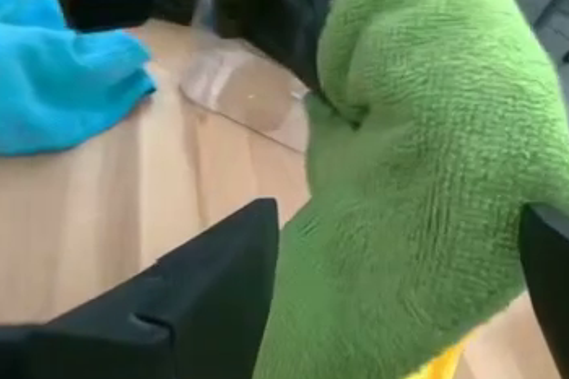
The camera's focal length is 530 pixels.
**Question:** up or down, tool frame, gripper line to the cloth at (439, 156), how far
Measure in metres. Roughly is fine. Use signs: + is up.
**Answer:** 0.01

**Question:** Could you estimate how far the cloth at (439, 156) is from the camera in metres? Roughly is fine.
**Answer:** 0.11

